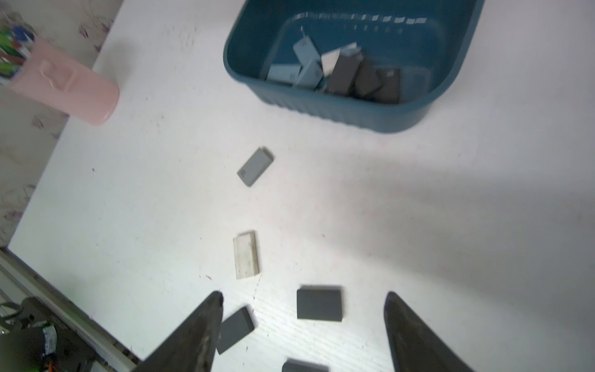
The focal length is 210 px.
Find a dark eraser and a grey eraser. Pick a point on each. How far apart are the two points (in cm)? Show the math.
Dark eraser: at (319, 303), depth ≈ 20.7 cm
Grey eraser: at (259, 161), depth ≈ 26.8 cm
Difference in the image plane ≈ 15.4 cm
Depth difference = 26.8 − 20.7 = 6.1 cm
Straight-line distance = √(difference in the image plane² + depth difference²) = √(15.4² + 6.1²) = 16.6 cm
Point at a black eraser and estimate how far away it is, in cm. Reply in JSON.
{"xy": [339, 86], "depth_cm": 22.2}
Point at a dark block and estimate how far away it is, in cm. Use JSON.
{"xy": [387, 95], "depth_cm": 22.6}
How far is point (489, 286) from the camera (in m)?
0.175
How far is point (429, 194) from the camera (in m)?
0.205
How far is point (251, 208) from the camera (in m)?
0.265
